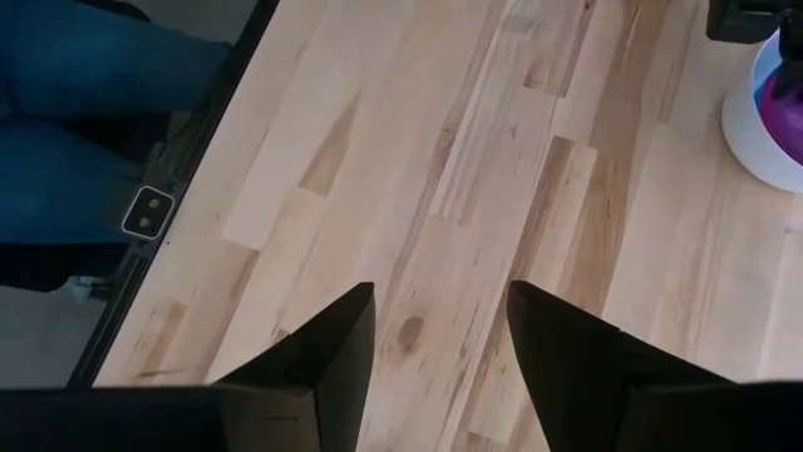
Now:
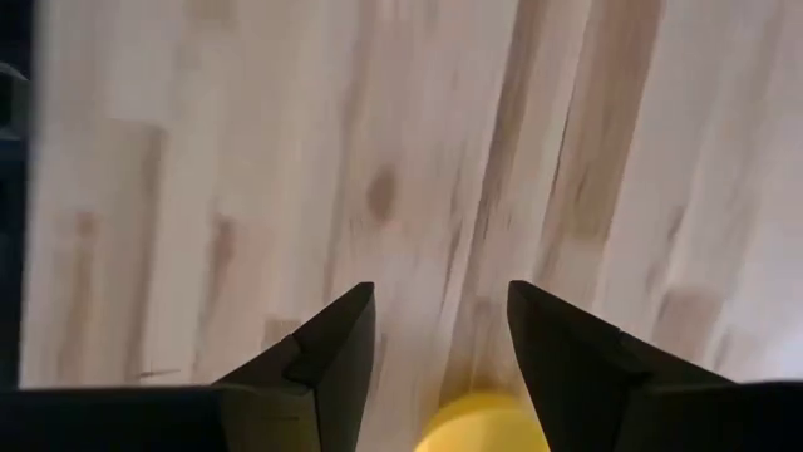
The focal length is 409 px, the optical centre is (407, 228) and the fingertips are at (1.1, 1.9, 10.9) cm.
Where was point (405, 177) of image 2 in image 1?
[430, 322]
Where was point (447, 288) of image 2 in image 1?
[449, 414]
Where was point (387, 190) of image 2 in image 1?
[415, 329]
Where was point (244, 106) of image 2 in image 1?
[322, 248]
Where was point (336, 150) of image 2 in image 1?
[383, 292]
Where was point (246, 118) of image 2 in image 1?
[322, 257]
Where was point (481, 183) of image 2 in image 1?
[486, 338]
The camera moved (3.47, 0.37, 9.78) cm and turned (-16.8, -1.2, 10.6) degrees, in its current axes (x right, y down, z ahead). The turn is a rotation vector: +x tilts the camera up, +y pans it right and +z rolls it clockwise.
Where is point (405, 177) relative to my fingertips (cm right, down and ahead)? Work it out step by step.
In image 1: (430, 322)
Lens distortion: small
With the camera's turn undone = (430, 322) rotated by (16.8, 1.2, -10.6) degrees = (444, 195)
Shift in x = 444 - 405 = 39 px
Pixels from centre = 444 - 407 = 37 px
Depth = (focal length * move right - pixels from centre * move ahead) / shift = (409 * 3.47 - 37 * 9.78) / 39 = (1419.23 - 361.86) / 39 = 1057.37 / 39 = 27.1 cm
Right of the camera = (x - centre x) * depth / focal length = (405 - 407) * 27.1 / 409 = -0.1 cm
Down from the camera = (y - centre y) * depth / focal length = (177 - 228) * 27.1 / 409 = -3.4 cm
From the fingertips = (right, down, depth) - fingertips = (-0.1, -3.4, 27.1) - (1.1, 1.9, 10.9) = (-1.2, -5.3, 16.2) cm
Would closing now pinch that exact spot? no
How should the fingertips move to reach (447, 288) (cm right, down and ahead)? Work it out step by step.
In image 1: (449, 414)
Lens distortion: small
With the camera's turn undone = (449, 414) rotated by (16.8, 1.2, -10.6) degrees = (474, 273)
Shift in x = 474 - 447 = 27 px
Pixels from centre = 474 - 407 = 67 px
Depth = (focal length * move right - pixels from centre * move ahead) / shift = (409 * 3.47 - 67 * 9.78) / 27 = (1419.23 - 655.26) / 27 = 763.97 / 27 = 28.3 cm
Right of the camera = (x - centre x) * depth / focal length = (447 - 407) * 28.3 / 409 = 2.8 cm
Down from the camera = (y - centre y) * depth / focal length = (288 - 228) * 28.3 / 409 = 4.2 cm
From the fingertips = (right, down, depth) - fingertips = (2.8, 4.2, 28.3) - (1.1, 1.9, 10.9) = (1.7, 2.3, 17.4) cm
Would closing now pinch that exact spot? no
